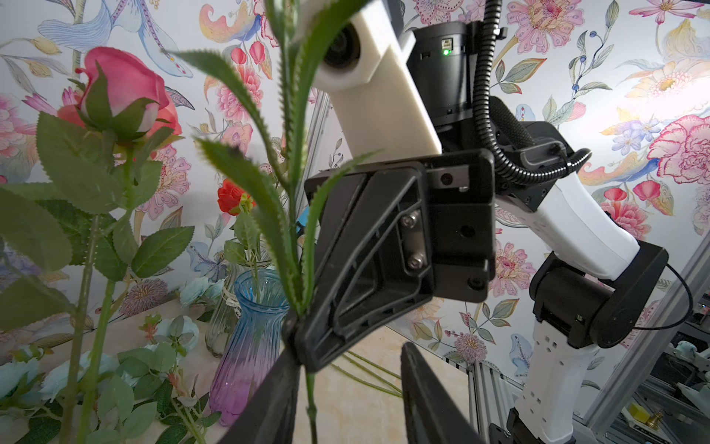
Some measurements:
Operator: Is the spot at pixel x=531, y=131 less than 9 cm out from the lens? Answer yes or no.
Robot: No
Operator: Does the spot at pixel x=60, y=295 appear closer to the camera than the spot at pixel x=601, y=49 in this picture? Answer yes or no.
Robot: Yes
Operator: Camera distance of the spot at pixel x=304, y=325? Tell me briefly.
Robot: Somewhere near 7.5 cm.
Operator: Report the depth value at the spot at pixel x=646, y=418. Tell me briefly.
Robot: Looks like 73.1 cm.
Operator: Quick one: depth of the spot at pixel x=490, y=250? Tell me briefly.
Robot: Estimated at 11.9 cm.
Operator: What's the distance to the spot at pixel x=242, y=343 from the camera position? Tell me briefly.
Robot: Maybe 37.8 cm.
